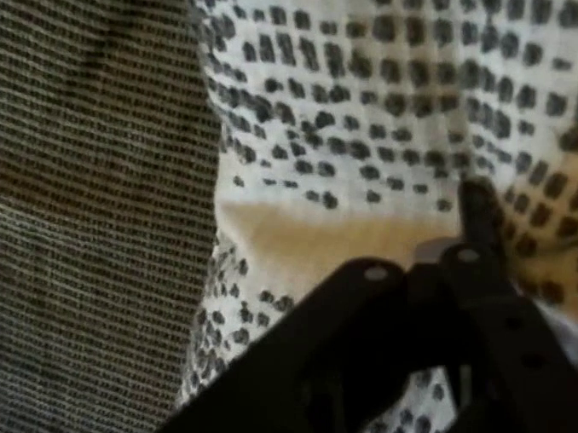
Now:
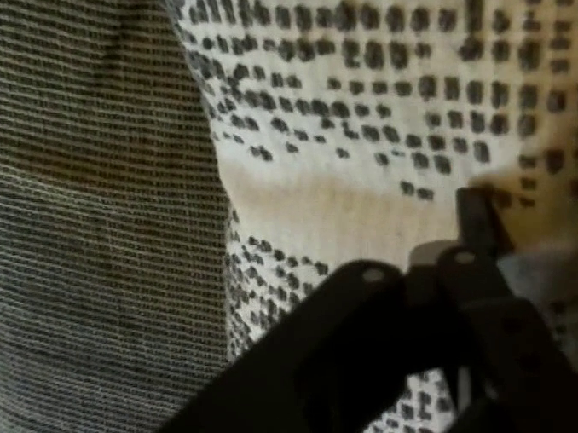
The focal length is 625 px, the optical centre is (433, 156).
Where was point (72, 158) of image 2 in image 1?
[23, 172]
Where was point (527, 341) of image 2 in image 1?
on the gripper
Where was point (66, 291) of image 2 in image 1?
out of view
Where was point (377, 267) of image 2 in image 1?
on the gripper
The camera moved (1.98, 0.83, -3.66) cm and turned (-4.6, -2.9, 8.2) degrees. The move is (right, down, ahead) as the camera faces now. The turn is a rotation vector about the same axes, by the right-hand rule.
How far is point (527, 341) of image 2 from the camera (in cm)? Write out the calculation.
In image 1: it moves with the camera, so can't triangulate
Depth by eye: about 9.3 cm
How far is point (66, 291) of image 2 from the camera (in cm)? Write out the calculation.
In image 1: out of view, so can't triangulate
Depth by eye: about 34.1 cm
